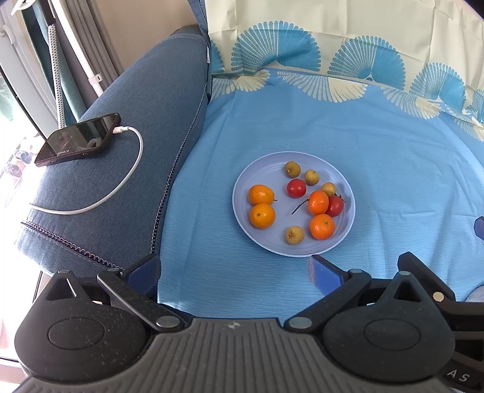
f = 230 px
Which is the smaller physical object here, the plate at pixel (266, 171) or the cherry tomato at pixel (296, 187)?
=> The cherry tomato.
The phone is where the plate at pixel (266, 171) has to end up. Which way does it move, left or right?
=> Left.
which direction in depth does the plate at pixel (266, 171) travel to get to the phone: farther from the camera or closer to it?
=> Closer.
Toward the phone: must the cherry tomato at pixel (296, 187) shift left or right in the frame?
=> Left.
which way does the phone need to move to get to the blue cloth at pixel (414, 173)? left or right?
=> Right.
